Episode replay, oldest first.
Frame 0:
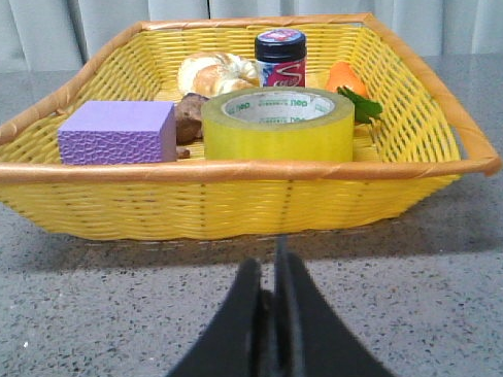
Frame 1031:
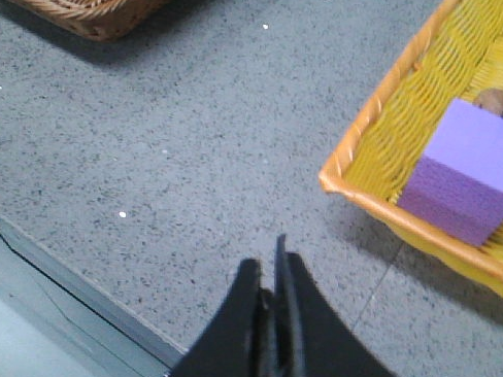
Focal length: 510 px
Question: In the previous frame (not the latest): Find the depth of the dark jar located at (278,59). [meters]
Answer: 0.444 meters

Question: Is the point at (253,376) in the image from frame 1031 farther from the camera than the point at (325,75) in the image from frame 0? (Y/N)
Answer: N

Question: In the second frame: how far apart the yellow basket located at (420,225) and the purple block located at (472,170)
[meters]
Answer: 0.049 meters

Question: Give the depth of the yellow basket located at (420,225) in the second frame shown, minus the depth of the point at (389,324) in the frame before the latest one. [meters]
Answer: 0.043 meters

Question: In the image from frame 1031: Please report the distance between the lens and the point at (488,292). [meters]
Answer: 0.330 meters

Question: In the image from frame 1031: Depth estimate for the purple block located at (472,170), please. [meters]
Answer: 0.296 meters

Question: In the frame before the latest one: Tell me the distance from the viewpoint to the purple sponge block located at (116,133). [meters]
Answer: 0.299 meters

